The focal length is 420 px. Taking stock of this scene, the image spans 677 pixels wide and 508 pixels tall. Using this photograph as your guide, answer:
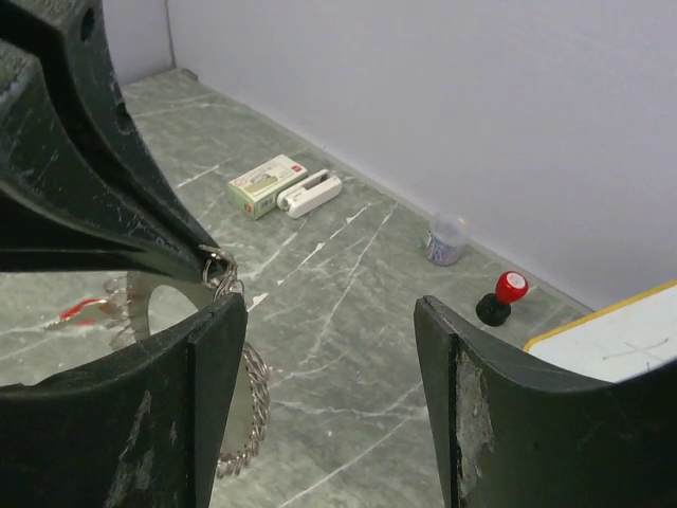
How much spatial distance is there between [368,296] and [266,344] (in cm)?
14.6

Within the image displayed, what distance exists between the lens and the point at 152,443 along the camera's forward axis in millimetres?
79

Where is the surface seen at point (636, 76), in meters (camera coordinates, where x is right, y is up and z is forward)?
(0.304, 0.183, 0.432)

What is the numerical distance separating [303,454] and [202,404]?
336mm

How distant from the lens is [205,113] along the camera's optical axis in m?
0.74

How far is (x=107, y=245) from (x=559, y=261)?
1.985ft

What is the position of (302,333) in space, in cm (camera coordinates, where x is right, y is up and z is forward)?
(-5.2, -9.7, 48.8)

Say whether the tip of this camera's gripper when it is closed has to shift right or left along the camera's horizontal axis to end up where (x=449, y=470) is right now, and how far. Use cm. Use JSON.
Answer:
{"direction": "right", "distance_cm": 2.9}

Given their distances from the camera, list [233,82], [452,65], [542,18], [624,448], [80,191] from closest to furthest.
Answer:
[624,448], [80,191], [542,18], [452,65], [233,82]

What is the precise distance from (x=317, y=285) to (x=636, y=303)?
14.73 inches

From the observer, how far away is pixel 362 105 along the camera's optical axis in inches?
25.63

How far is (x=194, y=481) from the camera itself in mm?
99

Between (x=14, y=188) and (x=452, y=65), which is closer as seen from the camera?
(x=14, y=188)

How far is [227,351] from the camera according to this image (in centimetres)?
12.9

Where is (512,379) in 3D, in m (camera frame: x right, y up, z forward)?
(0.028, -0.022, 0.070)

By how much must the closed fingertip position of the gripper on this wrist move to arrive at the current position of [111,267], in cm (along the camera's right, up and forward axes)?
(-9.0, 1.0, 1.4)

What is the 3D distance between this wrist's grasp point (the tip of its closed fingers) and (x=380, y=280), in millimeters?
415

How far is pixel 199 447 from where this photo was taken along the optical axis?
103 millimetres

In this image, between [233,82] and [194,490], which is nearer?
[194,490]

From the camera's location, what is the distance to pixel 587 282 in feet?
1.95

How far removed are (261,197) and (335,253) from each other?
0.13 meters

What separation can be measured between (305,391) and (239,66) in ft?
1.95

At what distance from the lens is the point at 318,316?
19.98 inches

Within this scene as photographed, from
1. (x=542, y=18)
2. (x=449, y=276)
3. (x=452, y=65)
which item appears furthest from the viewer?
(x=449, y=276)

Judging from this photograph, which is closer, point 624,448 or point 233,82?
point 624,448

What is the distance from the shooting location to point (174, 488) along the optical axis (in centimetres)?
8.8

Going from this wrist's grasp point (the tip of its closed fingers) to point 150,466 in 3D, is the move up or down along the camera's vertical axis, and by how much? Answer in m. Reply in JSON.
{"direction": "down", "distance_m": 0.024}
